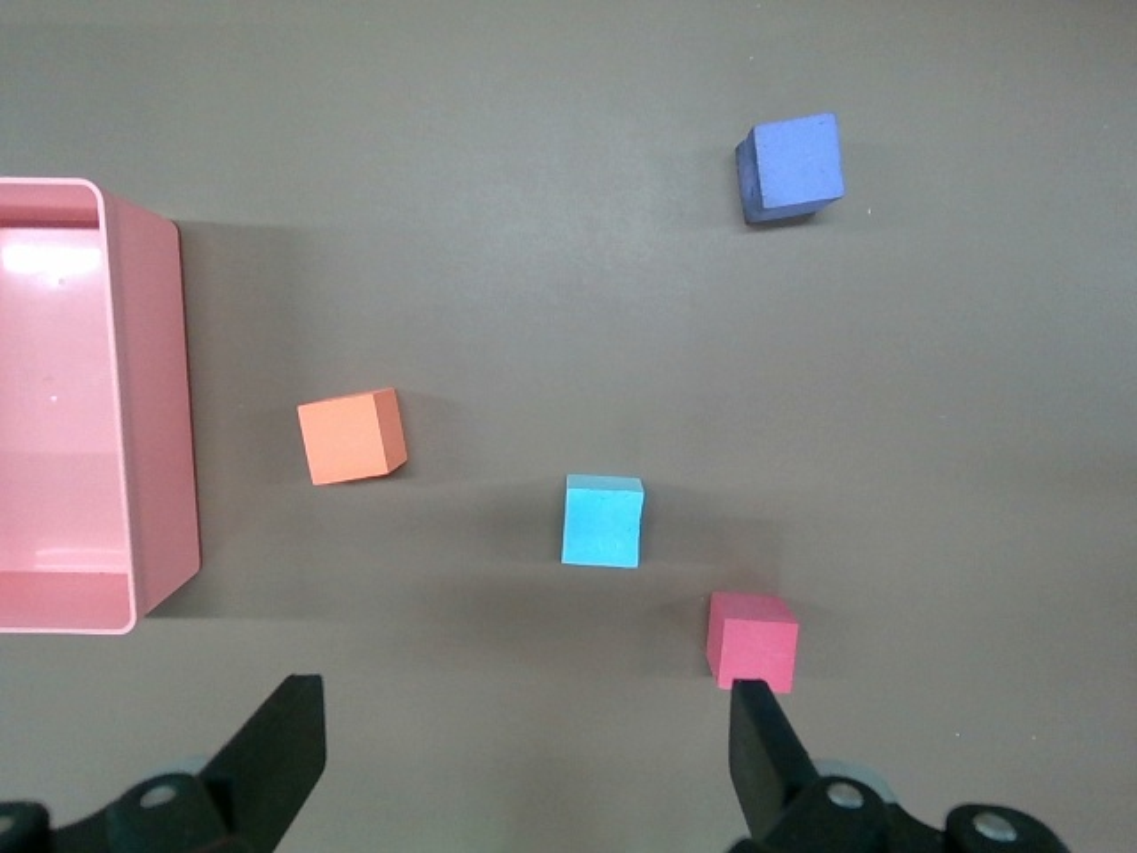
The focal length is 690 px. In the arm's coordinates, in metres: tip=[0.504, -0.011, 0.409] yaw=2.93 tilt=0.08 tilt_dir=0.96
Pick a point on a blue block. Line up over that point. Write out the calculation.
Blue block: at (787, 159)
Where the gripper would land: (577, 427)
Gap right in the picture ~ 0.155 m
Gap up in the picture ~ 0.200 m
Picture right, in the arm's axes = (cos(yaw), sin(yaw)) = (cos(2.93), sin(2.93)) = (-0.978, 0.210)
Picture up, in the arm's axes = (-sin(yaw), cos(yaw)) = (-0.210, -0.978)
Move = gap right * picture right + gap up * picture up = 0.155 * (-0.978, 0.210) + 0.200 * (-0.210, -0.978) = (-0.194, -0.163) m
Goal = tip + move = (0.504, -0.011) + (-0.194, -0.163) = (0.310, -0.174) m
Length of the move = sqrt((-0.194)**2 + (-0.163)**2) = 0.253 m
Lined up already (within 0.02 m)? 0.253 >= 0.02, so no
